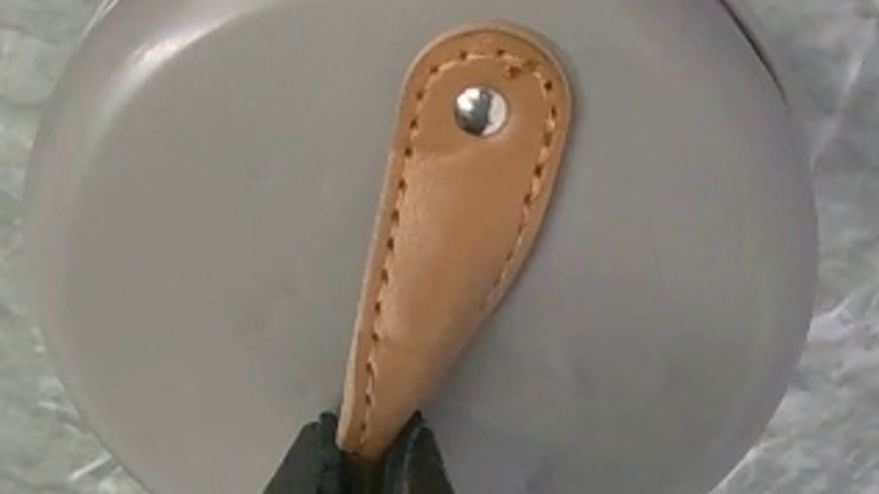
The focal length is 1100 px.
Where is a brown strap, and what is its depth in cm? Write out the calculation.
Pixel: (483, 101)
Opposite edges: (426, 398), (504, 23)
Apparent span = √((504 − 426)² + (398 − 23)²) = 383 px
Actual span ≈ 4.7 cm
Distance = focal length × actual span / apparent span = 1100 × 4.7 / 383 = 13.5 cm
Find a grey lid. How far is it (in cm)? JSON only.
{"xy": [212, 142], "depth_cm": 13.9}
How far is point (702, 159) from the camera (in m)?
0.131
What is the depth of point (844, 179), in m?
0.298
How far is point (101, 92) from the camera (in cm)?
13.9
